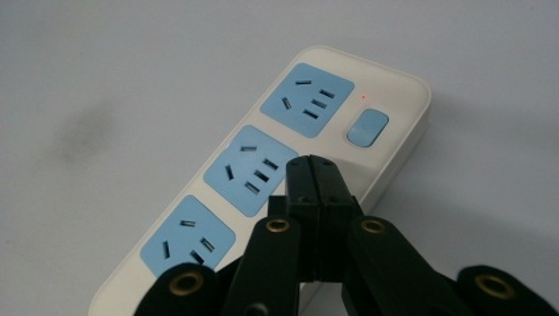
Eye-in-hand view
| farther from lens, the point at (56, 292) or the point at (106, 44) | point at (106, 44) |
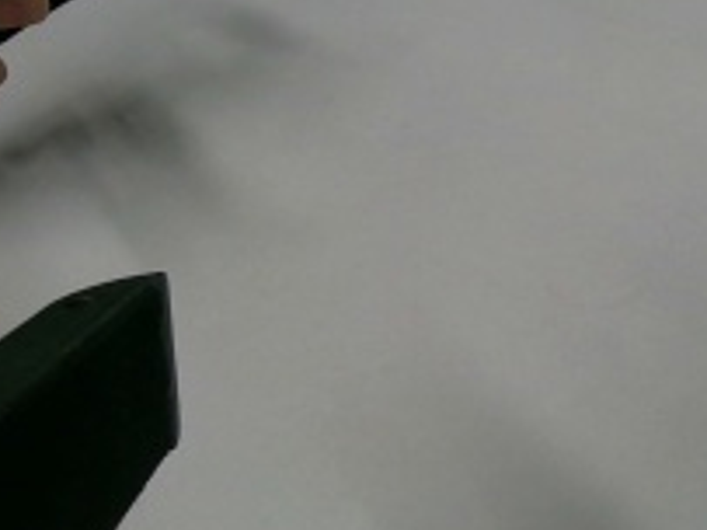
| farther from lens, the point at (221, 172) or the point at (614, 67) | point at (221, 172) |
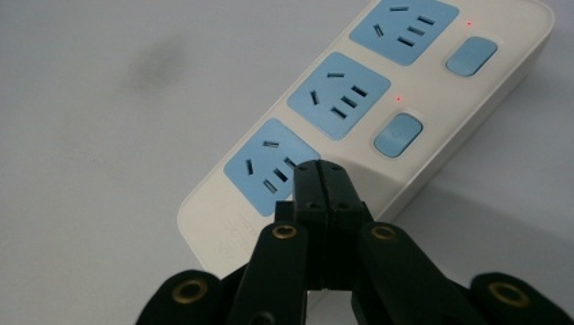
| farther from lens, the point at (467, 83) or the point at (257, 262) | point at (467, 83) |
